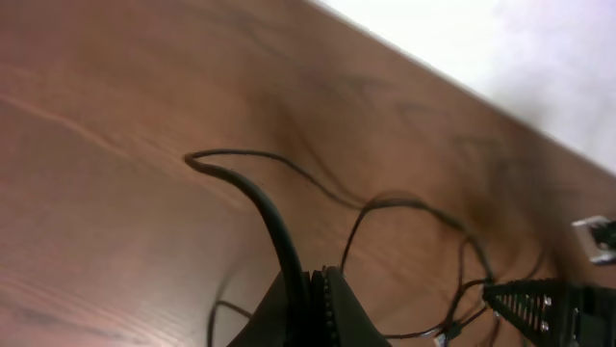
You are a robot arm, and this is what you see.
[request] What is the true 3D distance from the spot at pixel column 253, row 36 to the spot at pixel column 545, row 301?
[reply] 0.476 m
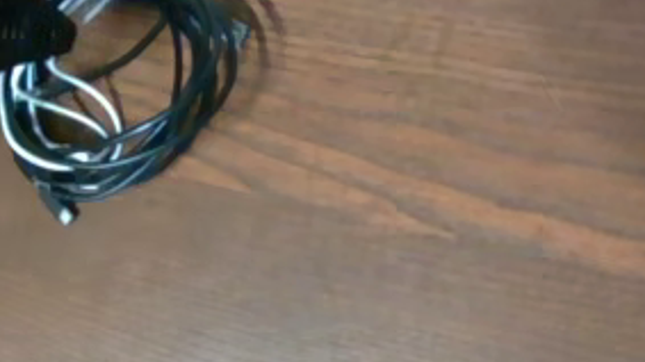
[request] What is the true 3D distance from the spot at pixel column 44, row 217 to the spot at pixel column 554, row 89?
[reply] 0.284 m
